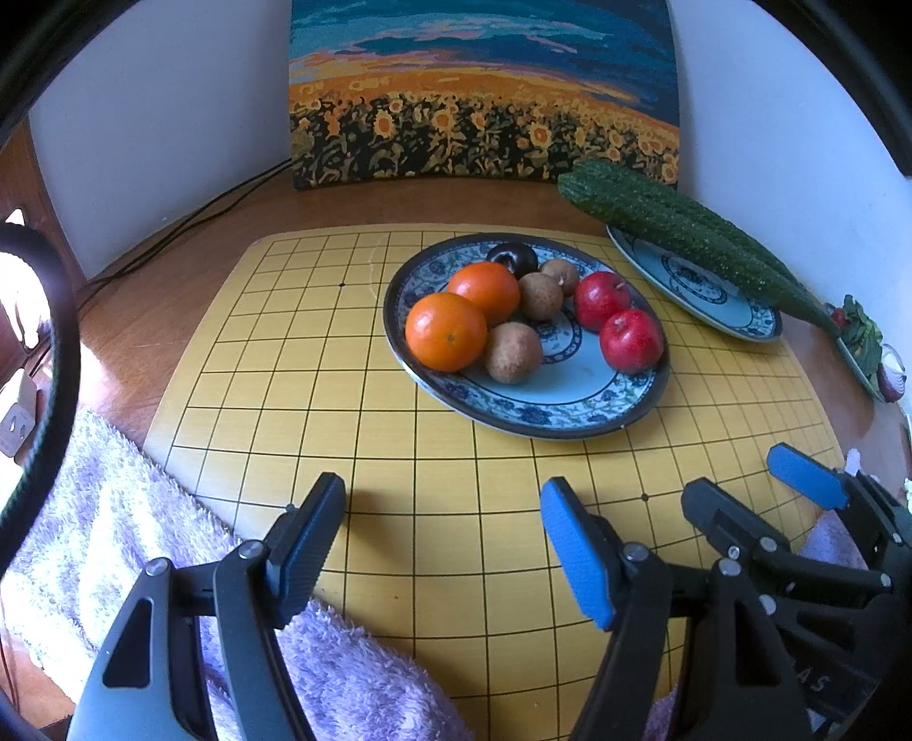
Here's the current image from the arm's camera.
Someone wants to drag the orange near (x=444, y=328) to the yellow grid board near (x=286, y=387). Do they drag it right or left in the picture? left
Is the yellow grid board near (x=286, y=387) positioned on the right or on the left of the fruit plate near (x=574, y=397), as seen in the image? left
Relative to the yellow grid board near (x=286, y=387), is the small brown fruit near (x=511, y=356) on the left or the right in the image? right
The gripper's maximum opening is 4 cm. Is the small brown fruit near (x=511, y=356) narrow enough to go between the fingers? yes
